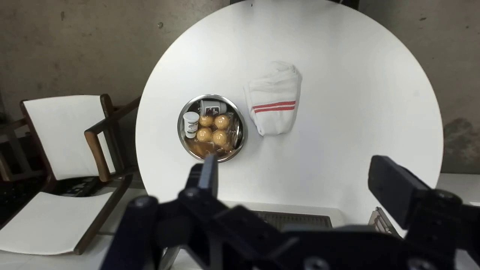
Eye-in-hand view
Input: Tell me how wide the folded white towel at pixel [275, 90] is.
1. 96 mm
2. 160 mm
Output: 2
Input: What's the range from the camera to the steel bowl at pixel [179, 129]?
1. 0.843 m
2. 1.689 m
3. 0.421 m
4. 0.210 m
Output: 1
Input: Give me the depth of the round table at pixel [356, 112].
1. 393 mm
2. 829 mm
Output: 2
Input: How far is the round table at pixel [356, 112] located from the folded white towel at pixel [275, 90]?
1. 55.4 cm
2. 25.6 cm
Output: 2
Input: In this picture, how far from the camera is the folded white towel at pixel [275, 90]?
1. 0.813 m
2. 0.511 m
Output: 1
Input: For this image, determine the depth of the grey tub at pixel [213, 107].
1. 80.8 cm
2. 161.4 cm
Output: 1
